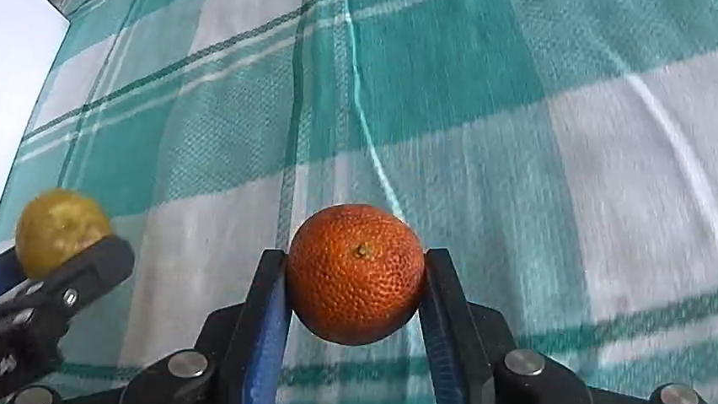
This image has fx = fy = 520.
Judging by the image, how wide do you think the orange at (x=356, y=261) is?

About 29 mm.

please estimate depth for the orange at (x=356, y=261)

The orange at (x=356, y=261) sits about 105 mm away.

